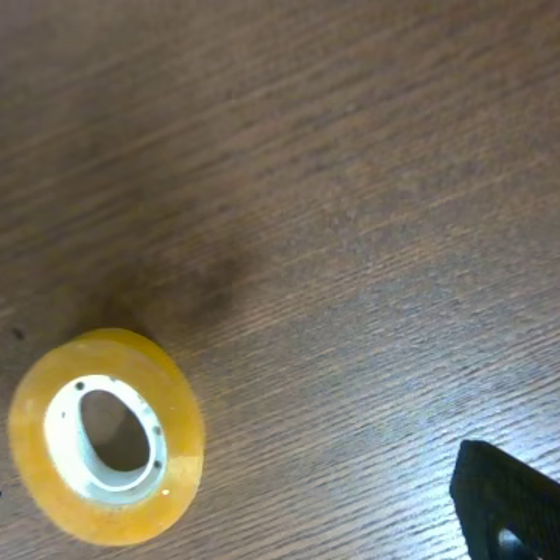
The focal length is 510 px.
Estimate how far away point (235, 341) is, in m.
0.156
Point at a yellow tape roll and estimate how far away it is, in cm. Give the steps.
Position in the image: (112, 506)
Edges: (26, 481), (193, 398)
Size in pixels = √((193 − 26)² + (481 − 398)²) = 186 px
Actual size ≈ 5.2 cm
Distance from the camera = focal length × actual size / size in pixels = 510 × 5.2 / 186 = 14.3 cm
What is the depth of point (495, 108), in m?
0.153
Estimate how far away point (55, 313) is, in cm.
15.5
